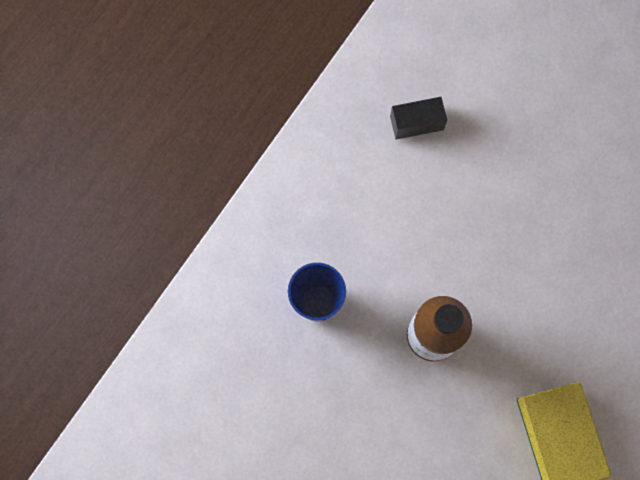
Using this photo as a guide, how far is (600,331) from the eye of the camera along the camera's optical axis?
3.356ft

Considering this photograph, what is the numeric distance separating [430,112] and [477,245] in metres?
0.18

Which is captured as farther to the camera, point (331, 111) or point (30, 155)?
point (30, 155)

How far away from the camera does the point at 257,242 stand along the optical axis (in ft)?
3.46

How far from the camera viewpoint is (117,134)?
1783 millimetres

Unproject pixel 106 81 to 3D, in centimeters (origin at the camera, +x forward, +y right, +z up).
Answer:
(181.2, -46.2, 34.3)

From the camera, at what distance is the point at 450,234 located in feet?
3.46

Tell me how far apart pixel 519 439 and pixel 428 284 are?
21.3cm

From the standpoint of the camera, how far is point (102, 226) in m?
1.74

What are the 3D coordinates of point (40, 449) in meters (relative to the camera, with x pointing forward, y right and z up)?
(1.633, -0.545, -0.409)

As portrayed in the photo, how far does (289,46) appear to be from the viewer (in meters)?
1.82

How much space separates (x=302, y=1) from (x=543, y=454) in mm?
1216

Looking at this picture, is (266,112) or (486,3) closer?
(486,3)

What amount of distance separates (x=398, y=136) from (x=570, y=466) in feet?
1.47

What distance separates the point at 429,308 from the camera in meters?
0.91

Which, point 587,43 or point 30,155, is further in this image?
point 30,155

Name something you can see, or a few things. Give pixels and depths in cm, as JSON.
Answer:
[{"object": "sponge", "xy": [563, 434], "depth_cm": 96.4}, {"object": "bottle", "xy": [439, 328], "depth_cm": 87.8}]

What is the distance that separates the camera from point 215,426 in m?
1.00
